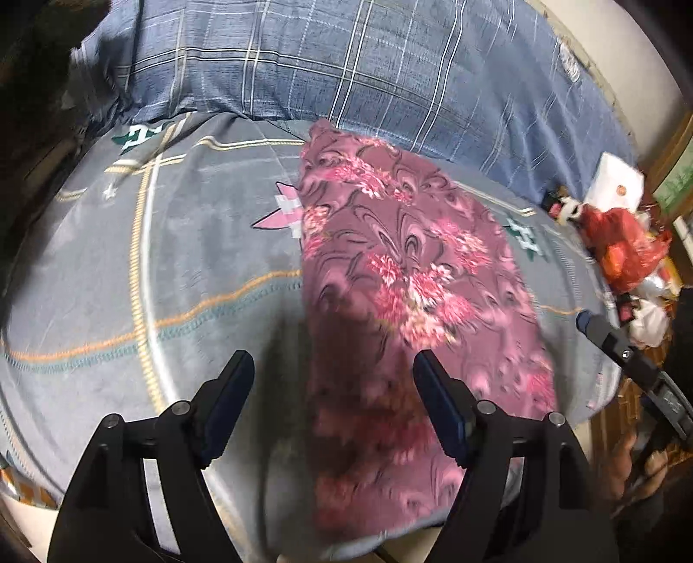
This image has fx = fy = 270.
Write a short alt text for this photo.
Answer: A flowered cloth laid out on a grey bed in front of a black gripper.
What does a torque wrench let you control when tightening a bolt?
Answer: How much torque is applied
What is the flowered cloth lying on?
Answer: A grey bedspread
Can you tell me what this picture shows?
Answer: A black two-fingered gripper is held over a bed with a grey striped cover, a pinkish-purple floral cloth and blue plaid fabric, with a red plastic bag off to the right.
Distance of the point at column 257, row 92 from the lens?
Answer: about 28.8cm
